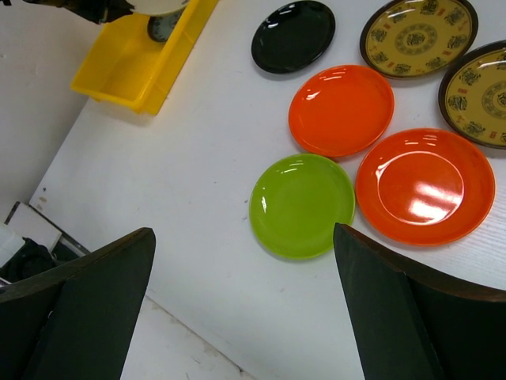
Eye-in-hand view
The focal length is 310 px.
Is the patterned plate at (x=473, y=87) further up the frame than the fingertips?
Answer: yes
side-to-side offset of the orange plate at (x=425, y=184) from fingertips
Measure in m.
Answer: 0.217 m right
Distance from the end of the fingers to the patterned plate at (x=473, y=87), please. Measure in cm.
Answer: 40.6 cm
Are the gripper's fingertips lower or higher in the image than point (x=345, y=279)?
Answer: higher
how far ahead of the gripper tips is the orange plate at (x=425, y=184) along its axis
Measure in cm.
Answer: 17.1 cm
